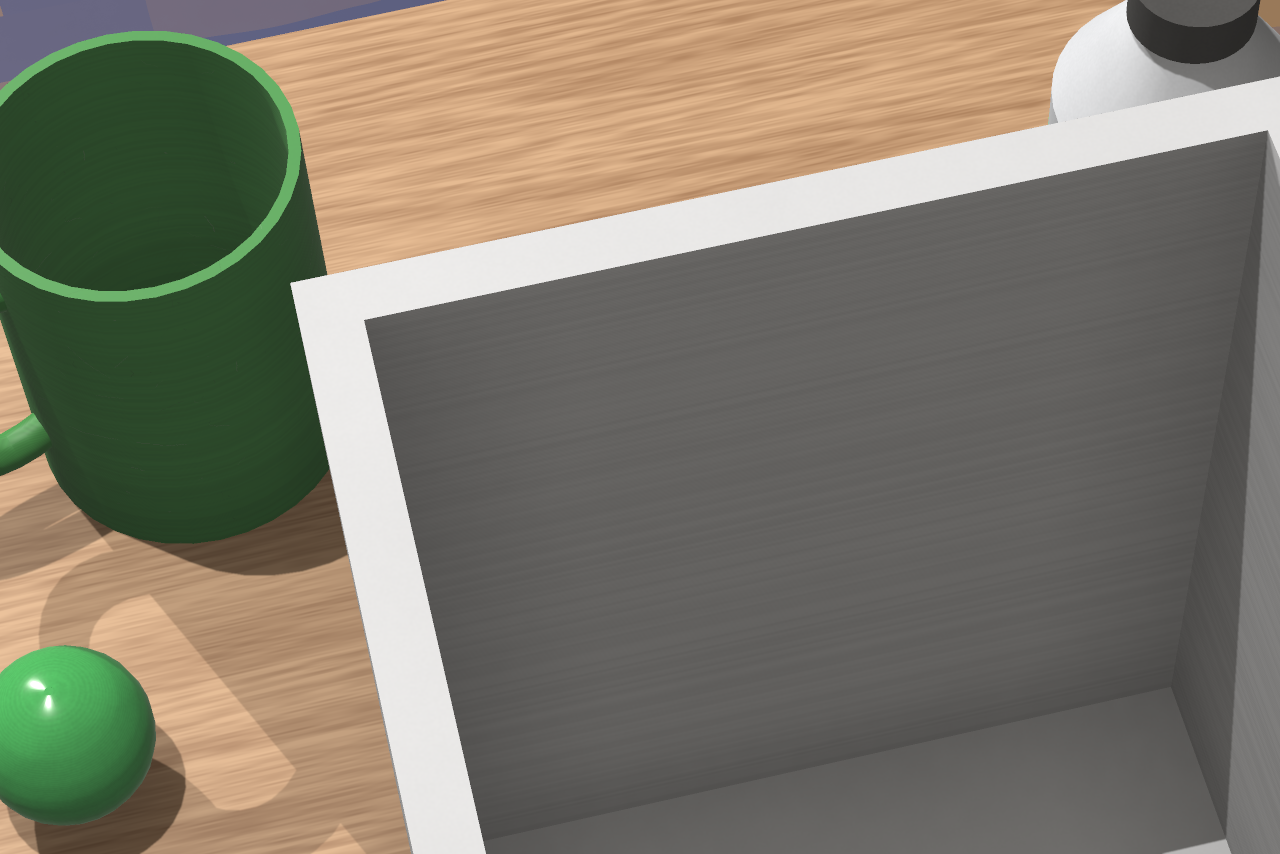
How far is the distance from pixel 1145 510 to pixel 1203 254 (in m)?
0.094

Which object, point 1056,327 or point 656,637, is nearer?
point 1056,327

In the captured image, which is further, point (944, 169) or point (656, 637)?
point (656, 637)

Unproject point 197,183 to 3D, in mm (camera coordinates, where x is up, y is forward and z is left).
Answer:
(62, 889, 112)

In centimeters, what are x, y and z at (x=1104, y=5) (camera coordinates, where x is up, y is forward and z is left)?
(11.7, 97.3, -12.9)

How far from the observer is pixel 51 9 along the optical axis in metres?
2.201

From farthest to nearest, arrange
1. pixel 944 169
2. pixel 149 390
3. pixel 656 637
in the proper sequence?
pixel 149 390 > pixel 656 637 > pixel 944 169

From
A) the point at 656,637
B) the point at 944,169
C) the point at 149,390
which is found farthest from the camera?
the point at 149,390

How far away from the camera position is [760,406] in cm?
70.8

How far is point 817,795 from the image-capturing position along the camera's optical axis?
83.7 centimetres

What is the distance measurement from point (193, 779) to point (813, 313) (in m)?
0.243

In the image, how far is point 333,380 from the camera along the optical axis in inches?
25.43

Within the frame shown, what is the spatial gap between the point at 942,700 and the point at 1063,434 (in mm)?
108

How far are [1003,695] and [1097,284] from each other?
163mm

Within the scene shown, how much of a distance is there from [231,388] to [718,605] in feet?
0.469

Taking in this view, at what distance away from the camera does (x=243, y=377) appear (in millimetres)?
838

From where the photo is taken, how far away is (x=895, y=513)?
2.473 feet

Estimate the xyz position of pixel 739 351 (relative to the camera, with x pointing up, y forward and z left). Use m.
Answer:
(0.015, 0.690, -0.020)

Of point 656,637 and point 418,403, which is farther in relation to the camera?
point 656,637

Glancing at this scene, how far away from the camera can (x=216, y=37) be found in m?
2.183

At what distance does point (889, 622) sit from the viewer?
2.599 feet

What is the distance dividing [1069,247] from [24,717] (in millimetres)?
280

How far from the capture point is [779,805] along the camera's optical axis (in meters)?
0.836
